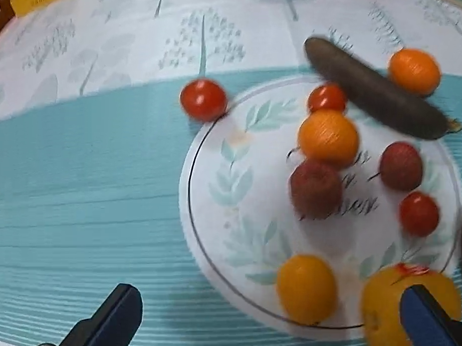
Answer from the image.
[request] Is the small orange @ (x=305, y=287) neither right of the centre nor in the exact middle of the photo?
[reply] no
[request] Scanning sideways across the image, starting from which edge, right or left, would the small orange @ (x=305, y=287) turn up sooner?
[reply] right
